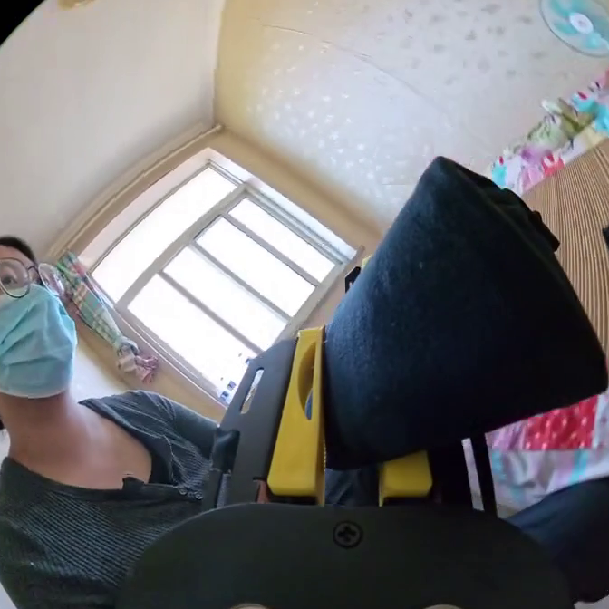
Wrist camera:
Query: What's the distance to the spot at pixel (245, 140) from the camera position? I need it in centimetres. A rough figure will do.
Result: Depth: 248 centimetres.
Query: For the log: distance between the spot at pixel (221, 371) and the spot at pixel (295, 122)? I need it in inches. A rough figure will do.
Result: That's roughly 85 inches.
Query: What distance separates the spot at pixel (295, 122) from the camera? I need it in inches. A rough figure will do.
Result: It's 77 inches away.
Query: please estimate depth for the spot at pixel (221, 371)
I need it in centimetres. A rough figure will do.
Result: 191 centimetres.
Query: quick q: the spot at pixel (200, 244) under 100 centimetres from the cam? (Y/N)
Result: N
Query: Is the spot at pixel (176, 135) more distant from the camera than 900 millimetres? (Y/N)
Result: Y
